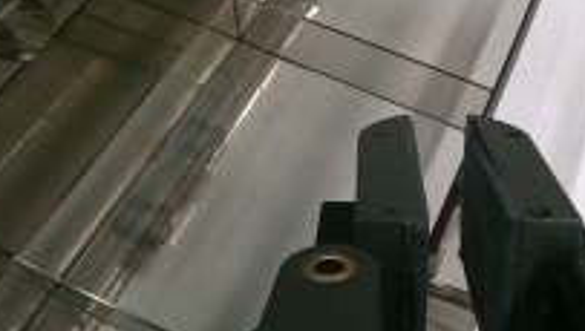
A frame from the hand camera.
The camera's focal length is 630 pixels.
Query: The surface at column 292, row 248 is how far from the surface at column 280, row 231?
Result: Around 0.6 cm.
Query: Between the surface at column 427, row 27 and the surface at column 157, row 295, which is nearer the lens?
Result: The surface at column 157, row 295.
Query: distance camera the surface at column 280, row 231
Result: Around 17.5 cm.
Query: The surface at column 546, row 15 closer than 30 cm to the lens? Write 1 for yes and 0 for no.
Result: 1
